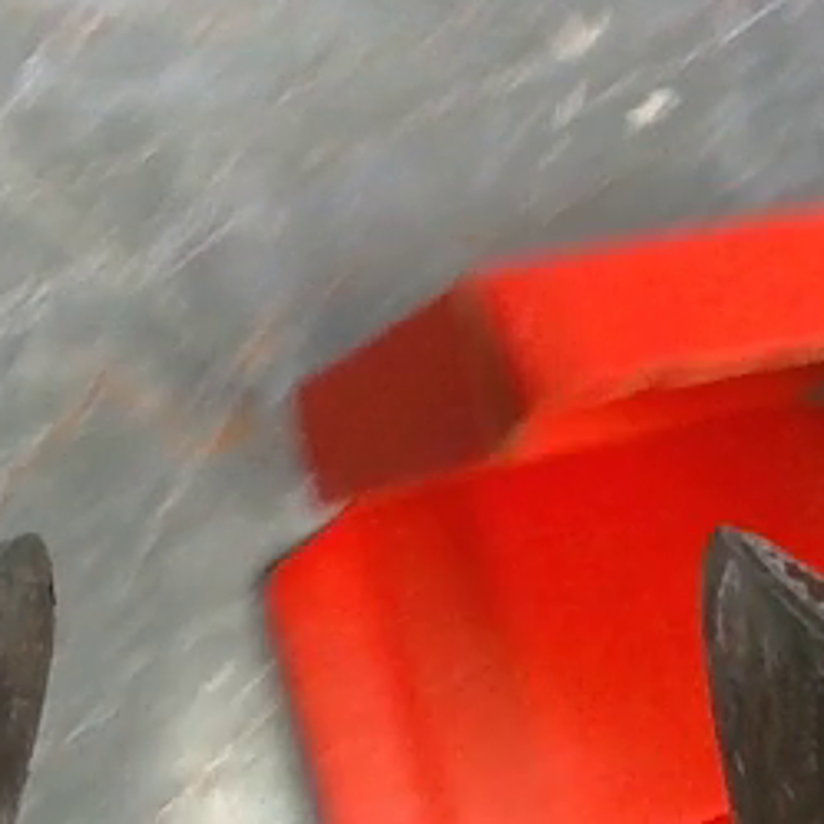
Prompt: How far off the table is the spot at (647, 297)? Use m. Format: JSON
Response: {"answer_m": 0.081}

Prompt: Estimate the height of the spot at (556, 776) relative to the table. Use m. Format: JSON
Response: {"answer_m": 0.000}

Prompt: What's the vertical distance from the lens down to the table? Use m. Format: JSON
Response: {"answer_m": 0.231}

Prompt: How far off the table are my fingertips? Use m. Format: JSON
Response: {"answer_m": 0.094}

